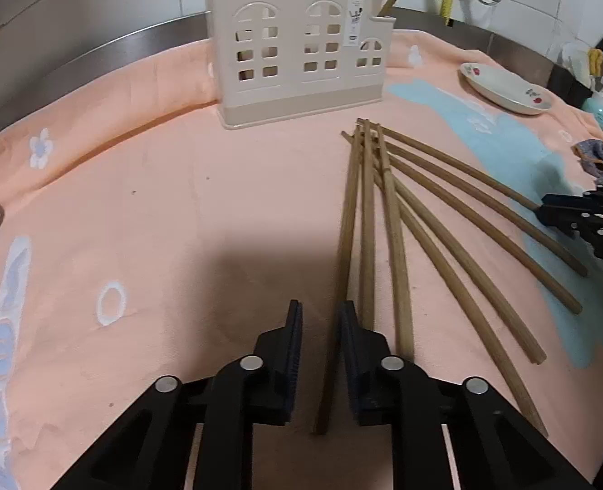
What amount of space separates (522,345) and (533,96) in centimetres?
50.5

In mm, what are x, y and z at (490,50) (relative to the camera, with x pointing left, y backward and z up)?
(-429, -415, 452)

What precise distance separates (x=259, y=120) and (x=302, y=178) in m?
0.10

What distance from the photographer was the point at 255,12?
167 mm

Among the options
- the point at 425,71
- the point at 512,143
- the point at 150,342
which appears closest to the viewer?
the point at 150,342

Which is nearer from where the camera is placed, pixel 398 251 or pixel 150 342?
pixel 150 342

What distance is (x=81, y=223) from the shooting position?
17.6cm

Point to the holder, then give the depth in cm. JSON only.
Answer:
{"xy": [301, 59], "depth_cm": 21.6}

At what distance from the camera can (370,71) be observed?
0.26 metres

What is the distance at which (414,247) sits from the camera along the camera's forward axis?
160mm

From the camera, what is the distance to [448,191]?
0.19 m

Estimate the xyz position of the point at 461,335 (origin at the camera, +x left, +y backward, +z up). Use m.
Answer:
(-0.083, -0.123, -0.048)

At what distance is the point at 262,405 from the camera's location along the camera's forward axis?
66 millimetres

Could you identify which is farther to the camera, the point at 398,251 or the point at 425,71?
the point at 425,71

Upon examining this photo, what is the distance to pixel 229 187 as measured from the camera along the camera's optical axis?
194 millimetres

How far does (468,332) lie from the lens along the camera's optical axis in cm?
12.4

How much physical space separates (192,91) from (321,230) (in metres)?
0.23

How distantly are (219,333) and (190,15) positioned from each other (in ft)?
1.04
